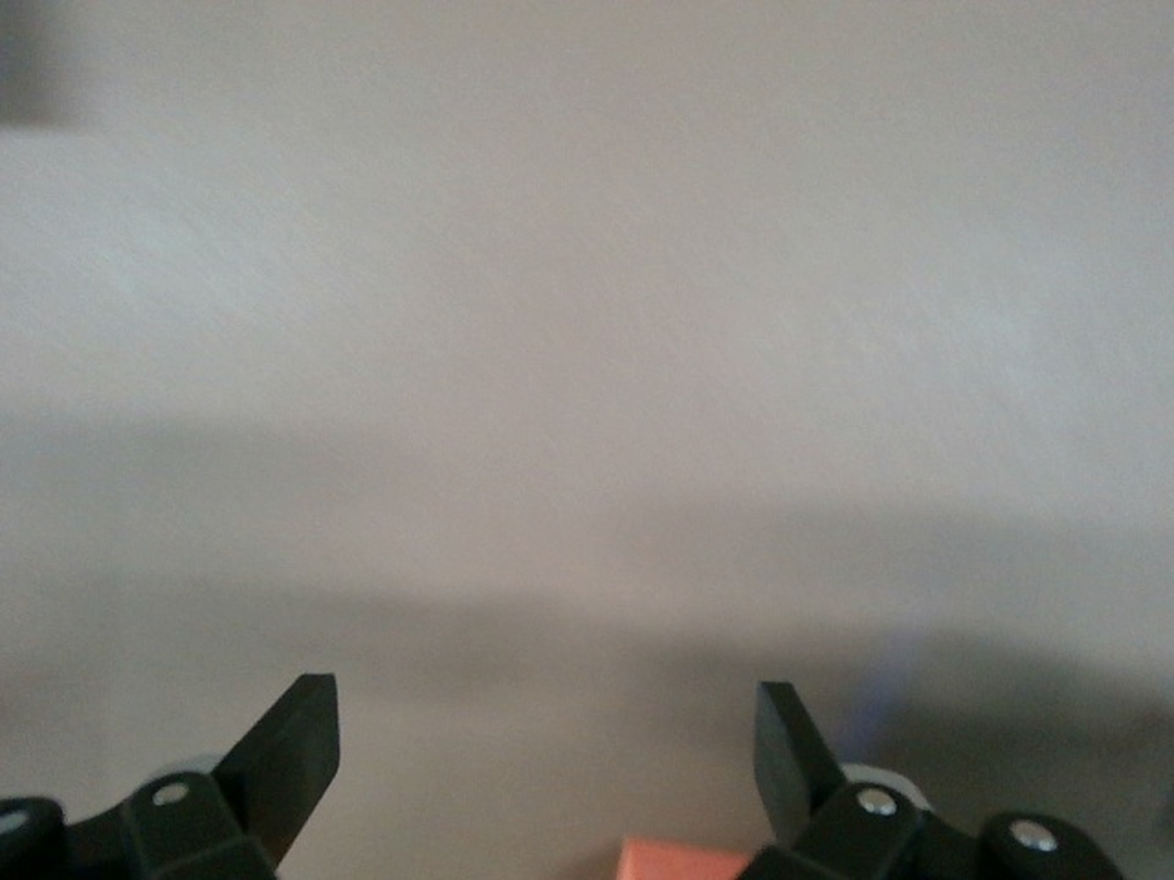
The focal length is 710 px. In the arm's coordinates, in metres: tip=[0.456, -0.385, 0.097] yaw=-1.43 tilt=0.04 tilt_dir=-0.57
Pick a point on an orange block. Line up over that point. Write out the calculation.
Orange block: at (637, 853)
Going straight down, the gripper lands at: (558, 596)
Error right in the image ≈ 0.027 m
Error up in the image ≈ -0.094 m
Image right, in the arm's axes = (cos(yaw), sin(yaw)) = (cos(-1.43), sin(-1.43)) = (0.140, -0.990)
Image up, in the arm's axes = (-sin(yaw), cos(yaw)) = (0.990, 0.140)
Move = error right × image right + error up × image up = 0.027 × (0.140, -0.990) + (-0.094) × (0.990, 0.140) = (-0.089, -0.040) m
Goal = tip + move = (0.456, -0.385) + (-0.089, -0.040) = (0.367, -0.425) m
Length of the move = √((-0.089)² + (-0.040)²) = 0.098 m
Lined up to begin with (within 0.02 m)? 0.098 ≥ 0.02, so no
